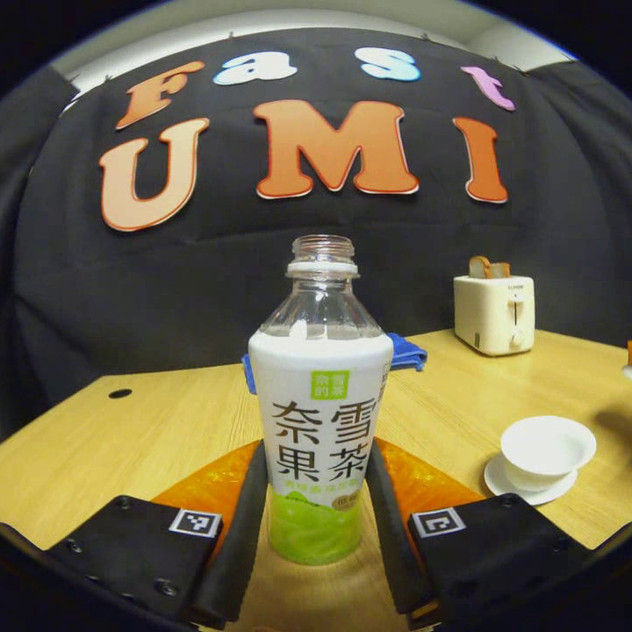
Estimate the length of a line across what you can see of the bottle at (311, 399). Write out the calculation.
True span ≈ 4.6 cm
Endpoints: (259, 399), (380, 399)
Span in the image = 380 - 259 = 121 px
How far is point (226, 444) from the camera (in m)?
0.304
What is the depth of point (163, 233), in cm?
52.6
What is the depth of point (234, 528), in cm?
6.3
